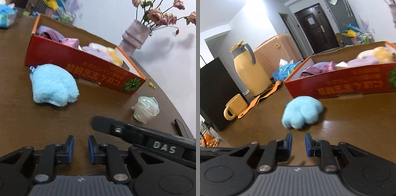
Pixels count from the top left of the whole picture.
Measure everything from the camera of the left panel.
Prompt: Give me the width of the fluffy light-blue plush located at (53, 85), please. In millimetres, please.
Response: 71 mm, roughly.

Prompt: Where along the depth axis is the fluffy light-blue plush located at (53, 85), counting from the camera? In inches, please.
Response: Somewhere near 7.6 in.

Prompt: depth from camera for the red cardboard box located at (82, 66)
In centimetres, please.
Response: Somewhere near 27.7 cm.

